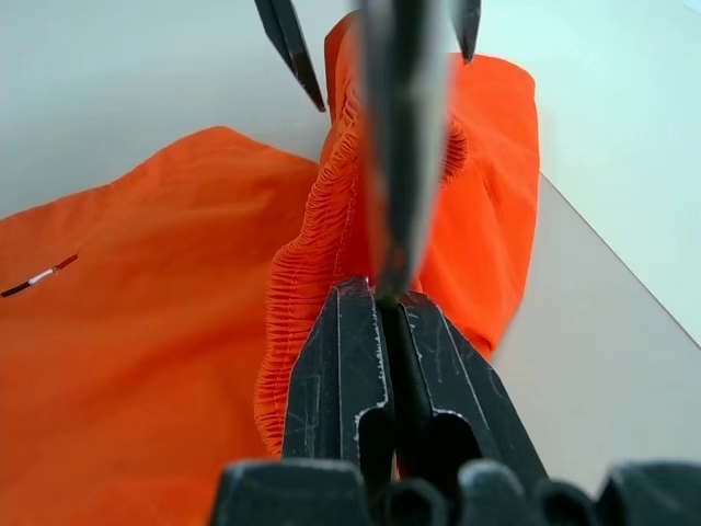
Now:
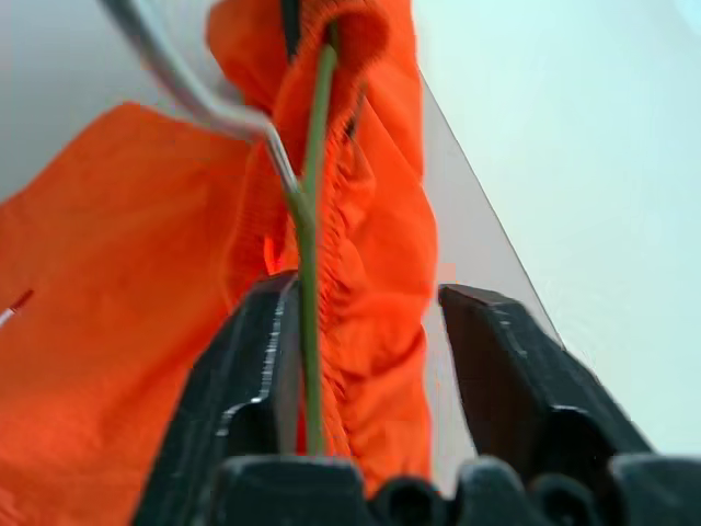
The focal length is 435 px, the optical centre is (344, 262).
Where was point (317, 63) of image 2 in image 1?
moved
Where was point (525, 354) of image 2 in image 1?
on the gripper
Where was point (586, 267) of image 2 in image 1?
out of view
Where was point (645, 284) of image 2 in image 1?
out of view
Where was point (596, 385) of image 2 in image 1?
on the gripper
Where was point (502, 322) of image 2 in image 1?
on the gripper
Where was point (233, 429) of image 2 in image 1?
on the gripper
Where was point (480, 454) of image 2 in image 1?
on the gripper
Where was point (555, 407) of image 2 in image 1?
on the gripper
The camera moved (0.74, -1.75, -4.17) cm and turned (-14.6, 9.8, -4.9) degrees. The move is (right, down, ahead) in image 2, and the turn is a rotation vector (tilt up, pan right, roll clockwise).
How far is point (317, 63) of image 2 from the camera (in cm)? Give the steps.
Same point in image 1: it moved, so can't triangulate
Depth by eye ≈ 10.4 cm
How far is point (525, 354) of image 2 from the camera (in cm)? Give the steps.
Same point in image 1: it moves with the camera, so can't triangulate
Depth by eye ≈ 6.8 cm
